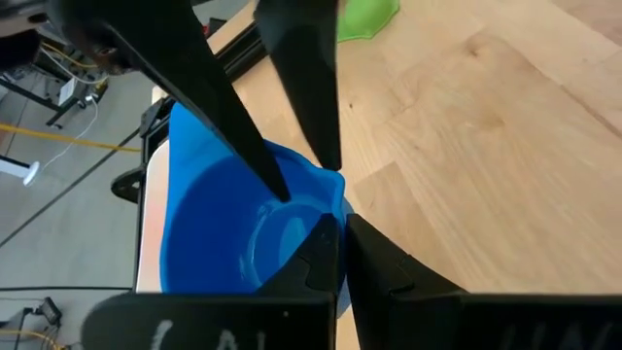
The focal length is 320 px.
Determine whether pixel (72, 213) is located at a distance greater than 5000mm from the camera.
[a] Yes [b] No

b

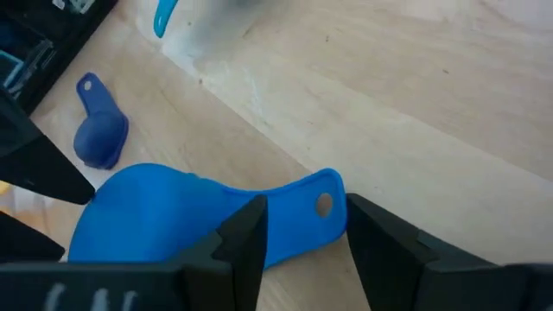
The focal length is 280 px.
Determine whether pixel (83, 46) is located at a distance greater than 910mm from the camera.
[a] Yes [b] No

b

